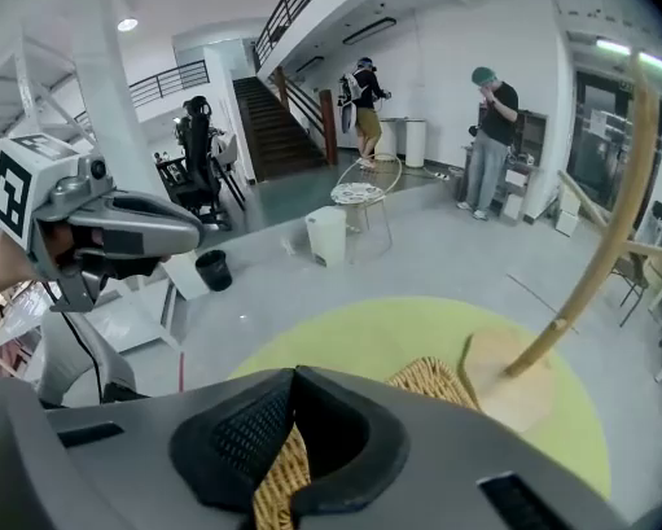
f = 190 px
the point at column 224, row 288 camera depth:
4.7 feet
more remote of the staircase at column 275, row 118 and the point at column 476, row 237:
the staircase at column 275, row 118
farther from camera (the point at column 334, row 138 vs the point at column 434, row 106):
the point at column 334, row 138
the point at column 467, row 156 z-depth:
6.8 feet
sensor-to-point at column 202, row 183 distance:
4.1 feet
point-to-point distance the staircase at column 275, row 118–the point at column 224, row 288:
13.3 feet
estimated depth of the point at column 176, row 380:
2.7 feet
